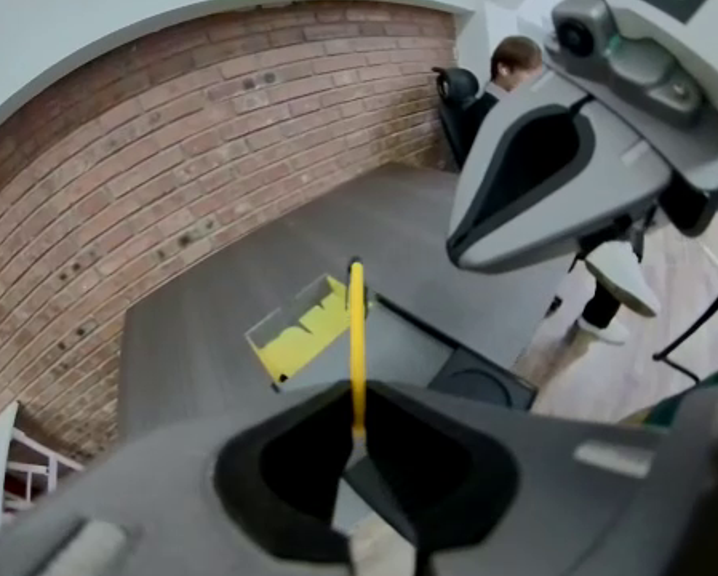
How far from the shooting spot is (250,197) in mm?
705

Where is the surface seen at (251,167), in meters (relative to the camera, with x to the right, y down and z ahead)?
(-0.336, -0.377, 0.660)

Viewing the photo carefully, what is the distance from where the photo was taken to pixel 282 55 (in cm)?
51.9

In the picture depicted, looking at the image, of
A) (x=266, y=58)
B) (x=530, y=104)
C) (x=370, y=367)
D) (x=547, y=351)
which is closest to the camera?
(x=530, y=104)

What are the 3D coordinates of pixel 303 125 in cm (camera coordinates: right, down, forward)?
(-18.3, -53.9, 68.6)

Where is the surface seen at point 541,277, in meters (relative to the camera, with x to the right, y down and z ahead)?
(0.357, -0.014, 0.416)

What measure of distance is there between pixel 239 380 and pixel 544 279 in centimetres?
59.7

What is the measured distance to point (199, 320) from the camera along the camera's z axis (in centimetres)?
50.7

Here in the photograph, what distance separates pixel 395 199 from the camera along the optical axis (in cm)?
72.4

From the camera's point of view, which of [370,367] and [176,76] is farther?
[176,76]

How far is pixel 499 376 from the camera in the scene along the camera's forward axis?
0.817ft

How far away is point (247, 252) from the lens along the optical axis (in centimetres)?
67.5

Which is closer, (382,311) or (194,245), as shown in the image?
(382,311)

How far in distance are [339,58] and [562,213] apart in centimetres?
94.5

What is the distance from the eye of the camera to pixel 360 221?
0.669 metres

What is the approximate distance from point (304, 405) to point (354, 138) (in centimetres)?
96.2

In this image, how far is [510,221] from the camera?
0.096 metres

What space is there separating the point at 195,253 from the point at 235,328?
391 millimetres

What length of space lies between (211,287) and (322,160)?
0.571 metres

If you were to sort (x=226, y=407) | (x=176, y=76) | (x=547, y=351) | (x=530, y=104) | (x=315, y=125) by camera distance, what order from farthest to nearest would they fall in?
(x=547, y=351)
(x=315, y=125)
(x=176, y=76)
(x=226, y=407)
(x=530, y=104)

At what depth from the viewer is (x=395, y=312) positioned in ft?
1.177

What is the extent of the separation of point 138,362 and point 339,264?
54.3 centimetres

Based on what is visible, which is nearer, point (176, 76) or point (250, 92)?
point (176, 76)
